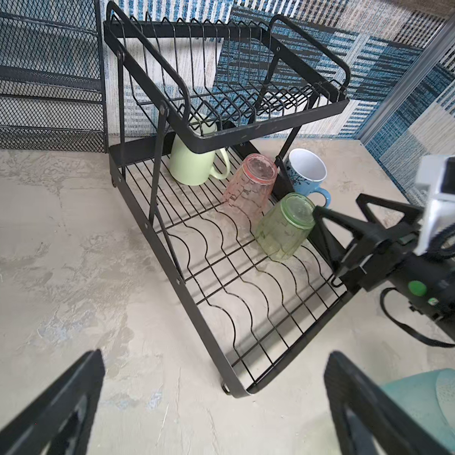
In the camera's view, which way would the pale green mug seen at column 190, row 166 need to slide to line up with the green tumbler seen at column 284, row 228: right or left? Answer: right
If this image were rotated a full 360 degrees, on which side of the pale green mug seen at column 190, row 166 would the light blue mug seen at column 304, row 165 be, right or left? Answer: right
